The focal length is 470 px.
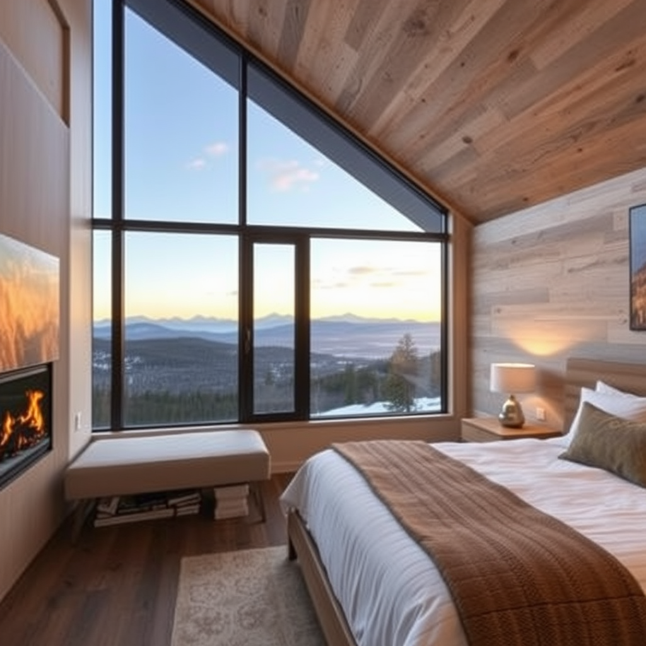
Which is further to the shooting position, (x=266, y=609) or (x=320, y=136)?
(x=320, y=136)

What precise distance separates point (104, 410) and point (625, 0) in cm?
422

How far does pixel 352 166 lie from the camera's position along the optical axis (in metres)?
4.46

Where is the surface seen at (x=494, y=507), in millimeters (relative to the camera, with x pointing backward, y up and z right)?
(-1723, -672, 624)

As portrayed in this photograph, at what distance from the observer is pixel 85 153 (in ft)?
11.6

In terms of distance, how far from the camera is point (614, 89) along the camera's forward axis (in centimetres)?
252

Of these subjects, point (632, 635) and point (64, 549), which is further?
point (64, 549)

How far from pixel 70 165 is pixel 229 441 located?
2.15 metres

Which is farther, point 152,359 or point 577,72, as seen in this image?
point 152,359

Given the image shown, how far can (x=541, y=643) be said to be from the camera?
1.15 m

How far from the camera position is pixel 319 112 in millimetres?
4352

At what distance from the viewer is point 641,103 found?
2490 millimetres

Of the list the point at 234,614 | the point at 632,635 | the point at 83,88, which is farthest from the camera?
the point at 83,88

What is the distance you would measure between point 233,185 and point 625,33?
2.98 metres

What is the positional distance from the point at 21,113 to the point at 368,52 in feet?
7.55

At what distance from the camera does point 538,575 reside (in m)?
1.26

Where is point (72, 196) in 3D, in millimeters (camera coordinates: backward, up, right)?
(-3180, 851, -1682)

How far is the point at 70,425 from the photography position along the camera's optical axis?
3.15 meters

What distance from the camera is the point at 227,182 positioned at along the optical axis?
4191 millimetres

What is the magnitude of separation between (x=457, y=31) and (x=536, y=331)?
2.25 metres

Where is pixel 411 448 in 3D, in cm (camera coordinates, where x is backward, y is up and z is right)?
(-248, -66, 46)

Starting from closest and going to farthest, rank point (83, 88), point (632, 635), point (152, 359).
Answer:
point (632, 635), point (83, 88), point (152, 359)

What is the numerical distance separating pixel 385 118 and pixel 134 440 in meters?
3.27
